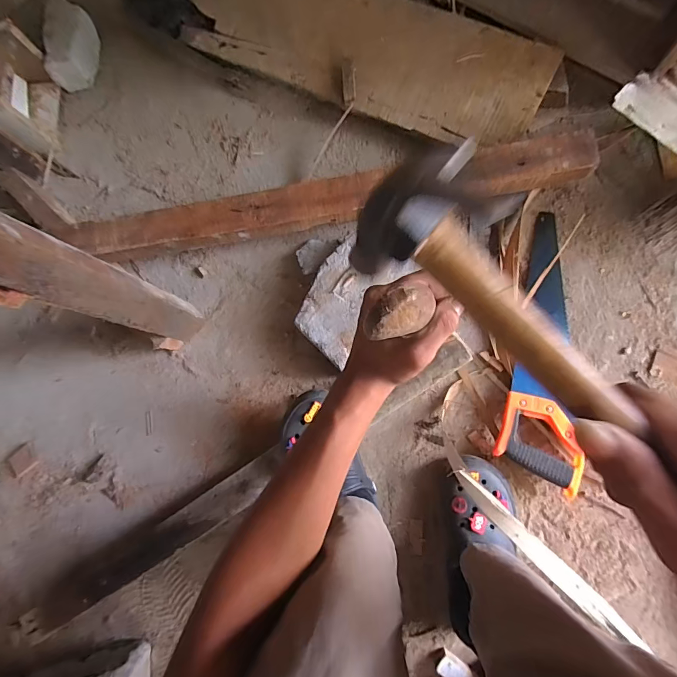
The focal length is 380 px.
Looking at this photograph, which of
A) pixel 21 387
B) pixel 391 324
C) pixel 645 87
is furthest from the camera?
pixel 21 387

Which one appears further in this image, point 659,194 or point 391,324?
point 659,194

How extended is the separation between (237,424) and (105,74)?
73.2 centimetres

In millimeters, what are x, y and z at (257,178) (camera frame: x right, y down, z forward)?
(-149, -289, 711)

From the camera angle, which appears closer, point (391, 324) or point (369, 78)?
point (391, 324)

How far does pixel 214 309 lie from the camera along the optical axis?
2.240 ft

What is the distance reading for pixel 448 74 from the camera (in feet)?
2.122

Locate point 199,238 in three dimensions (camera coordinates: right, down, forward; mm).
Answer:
(-222, -157, 612)

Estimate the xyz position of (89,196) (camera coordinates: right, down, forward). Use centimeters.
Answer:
(-47.9, -26.9, 74.2)

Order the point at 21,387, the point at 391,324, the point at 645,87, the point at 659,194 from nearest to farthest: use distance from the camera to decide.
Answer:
1. the point at 391,324
2. the point at 645,87
3. the point at 659,194
4. the point at 21,387

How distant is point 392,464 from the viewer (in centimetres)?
61.2

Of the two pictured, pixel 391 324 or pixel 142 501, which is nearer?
pixel 391 324

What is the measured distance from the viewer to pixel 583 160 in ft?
1.905

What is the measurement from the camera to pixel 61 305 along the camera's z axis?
41.2 cm

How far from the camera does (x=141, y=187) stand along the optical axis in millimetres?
738

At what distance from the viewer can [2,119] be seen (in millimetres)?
669

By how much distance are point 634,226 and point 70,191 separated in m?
1.009

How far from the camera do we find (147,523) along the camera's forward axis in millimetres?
601

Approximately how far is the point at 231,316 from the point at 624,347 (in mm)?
644

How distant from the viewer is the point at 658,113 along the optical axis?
54.7cm

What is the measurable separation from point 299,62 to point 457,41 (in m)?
0.268

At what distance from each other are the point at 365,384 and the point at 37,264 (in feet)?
1.068

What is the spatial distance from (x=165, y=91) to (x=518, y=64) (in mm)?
627
